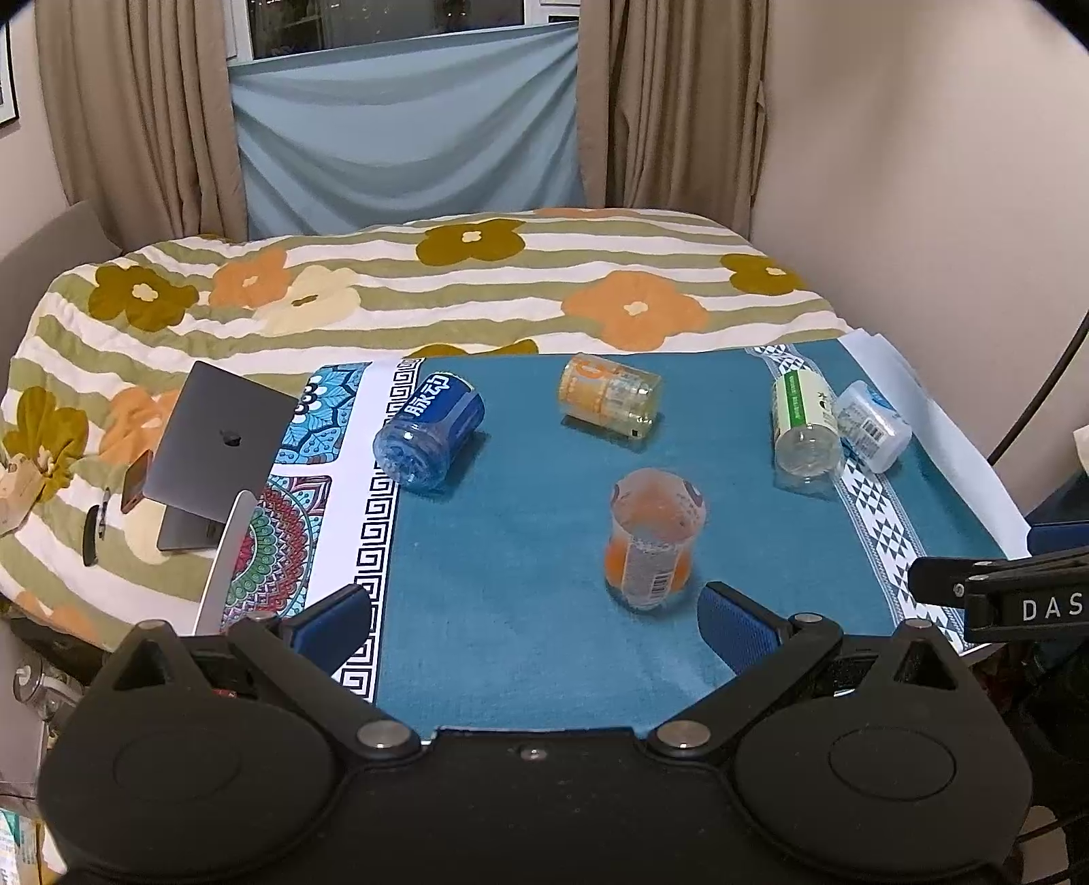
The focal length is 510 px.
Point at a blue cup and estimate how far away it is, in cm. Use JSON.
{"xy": [431, 429], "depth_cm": 38.2}
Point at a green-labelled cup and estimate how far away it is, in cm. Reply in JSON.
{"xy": [804, 421], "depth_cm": 38.1}
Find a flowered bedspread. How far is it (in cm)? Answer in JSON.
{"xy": [477, 285], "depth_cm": 100.0}
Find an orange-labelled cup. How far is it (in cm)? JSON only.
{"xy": [652, 538], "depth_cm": 27.9}
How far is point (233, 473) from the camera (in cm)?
62.1
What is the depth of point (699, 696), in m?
0.29
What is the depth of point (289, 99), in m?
1.10
